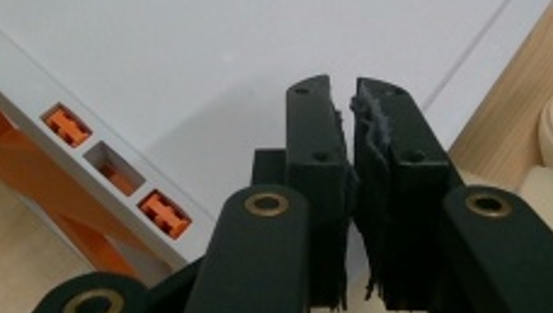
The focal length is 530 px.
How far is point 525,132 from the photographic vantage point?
333 mm

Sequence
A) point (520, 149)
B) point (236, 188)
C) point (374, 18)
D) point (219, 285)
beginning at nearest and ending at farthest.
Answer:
point (219, 285)
point (236, 188)
point (374, 18)
point (520, 149)

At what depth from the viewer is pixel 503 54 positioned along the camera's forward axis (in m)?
0.129

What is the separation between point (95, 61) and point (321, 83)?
5.0cm

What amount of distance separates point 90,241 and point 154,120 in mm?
105

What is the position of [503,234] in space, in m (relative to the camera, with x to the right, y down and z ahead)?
(0.029, 0.010, 0.067)

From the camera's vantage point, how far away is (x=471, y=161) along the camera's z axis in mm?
317

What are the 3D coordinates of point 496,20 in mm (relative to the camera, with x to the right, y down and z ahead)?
(58, -36, 134)

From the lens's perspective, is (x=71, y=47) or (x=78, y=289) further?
(x=71, y=47)

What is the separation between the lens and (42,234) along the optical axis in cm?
26.2

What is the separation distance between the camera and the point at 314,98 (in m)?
0.093

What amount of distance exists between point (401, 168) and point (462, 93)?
5.5 centimetres

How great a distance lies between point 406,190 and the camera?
0.078m

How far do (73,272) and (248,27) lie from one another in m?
0.183

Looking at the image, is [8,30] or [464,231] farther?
[8,30]

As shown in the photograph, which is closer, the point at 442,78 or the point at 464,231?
the point at 464,231

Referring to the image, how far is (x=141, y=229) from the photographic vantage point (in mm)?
102

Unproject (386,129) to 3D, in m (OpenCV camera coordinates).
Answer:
(0.018, -0.004, 0.085)

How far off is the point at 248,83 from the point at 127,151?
0.099 ft

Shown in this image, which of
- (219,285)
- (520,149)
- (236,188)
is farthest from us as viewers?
(520,149)

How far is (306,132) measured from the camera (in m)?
0.085

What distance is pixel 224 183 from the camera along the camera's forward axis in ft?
0.349

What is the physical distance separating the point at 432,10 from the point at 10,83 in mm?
100
